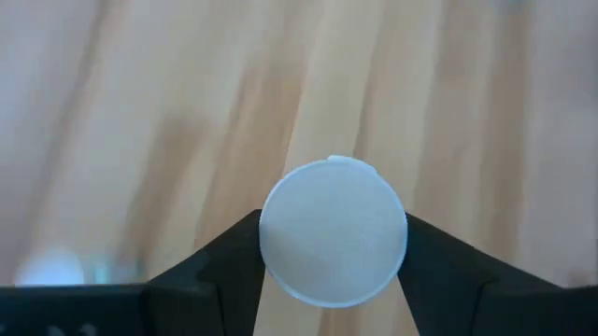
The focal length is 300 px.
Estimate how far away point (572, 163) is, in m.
0.221
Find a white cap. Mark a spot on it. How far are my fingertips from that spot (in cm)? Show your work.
Where the fingertips would meet: at (329, 223), depth ≈ 11.0 cm
White cap: at (333, 220), depth ≈ 8.6 cm
Ahead = object depth - fingertip depth = 8.6 - 11.0 = -2.4 cm
Right of the fingertips ≈ -0.1 cm
Down from the fingertips ≈ -0.5 cm
Distance = √(ahead² + right² + down²) = √((-2.4)² + (-0.1)² + (-0.5)²) = 2.5 cm
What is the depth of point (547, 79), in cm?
22.9
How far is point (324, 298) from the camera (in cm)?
8.7
